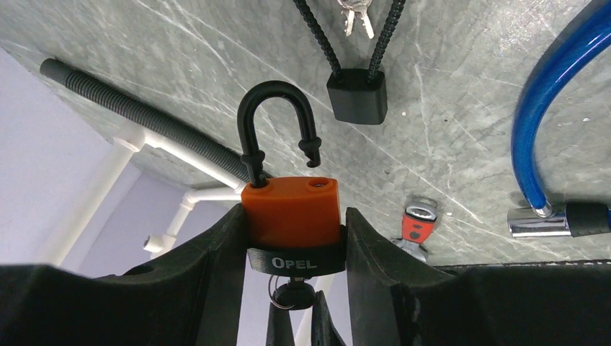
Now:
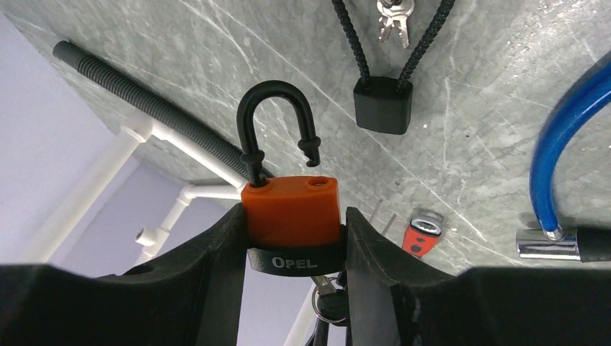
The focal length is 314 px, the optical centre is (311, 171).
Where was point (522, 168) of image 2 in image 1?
[504, 148]
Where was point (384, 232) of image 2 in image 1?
[382, 223]
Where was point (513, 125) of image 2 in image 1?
[488, 106]
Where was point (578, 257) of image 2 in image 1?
[569, 232]
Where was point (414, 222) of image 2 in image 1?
[409, 209]
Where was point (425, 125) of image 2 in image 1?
[404, 113]
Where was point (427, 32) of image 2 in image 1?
[387, 21]
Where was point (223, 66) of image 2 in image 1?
[202, 71]
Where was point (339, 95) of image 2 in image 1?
[316, 90]
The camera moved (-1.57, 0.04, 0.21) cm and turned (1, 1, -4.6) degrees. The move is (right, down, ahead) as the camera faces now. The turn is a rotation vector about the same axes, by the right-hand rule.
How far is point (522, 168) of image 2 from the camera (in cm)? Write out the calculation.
Same point in image 1: (504, 148)
Lens distortion: small
Without the rotation = (504, 148) rotated by (-1, -1, 4.6) degrees = (497, 169)
Parallax in x = 497 - 522 = -25 px
Pixels from centre = 497 - 311 = 186 px
Depth = (focal length * move right - pixels from centre * move ahead) / parallax = (314 * (-1.57) - 186 * 0.21) / (-25) = (-492.98 - 39.06) / (-25) = -532.04 / (-25) = 21.3 cm
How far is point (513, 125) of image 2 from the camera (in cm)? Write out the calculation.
Same point in image 1: (488, 106)
Lens distortion: small
Without the rotation = (488, 106) rotated by (-1, -1, 4.6) degrees = (485, 126)
Parallax in x = 485 - 513 = -28 px
Pixels from centre = 485 - 311 = 174 px
Depth = (focal length * move right - pixels from centre * move ahead) / parallax = (314 * (-1.57) - 174 * 0.21) / (-28) = (-492.98 - 36.54) / (-28) = -529.52 / (-28) = 18.9 cm
